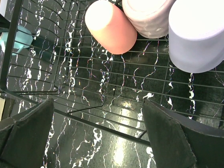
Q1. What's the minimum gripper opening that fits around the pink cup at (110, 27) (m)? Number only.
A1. 0.064

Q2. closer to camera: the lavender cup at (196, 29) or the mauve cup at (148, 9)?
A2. lavender cup

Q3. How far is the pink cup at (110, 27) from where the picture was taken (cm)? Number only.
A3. 25.1

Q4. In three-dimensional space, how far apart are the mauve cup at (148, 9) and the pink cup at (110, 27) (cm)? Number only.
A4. 6.2

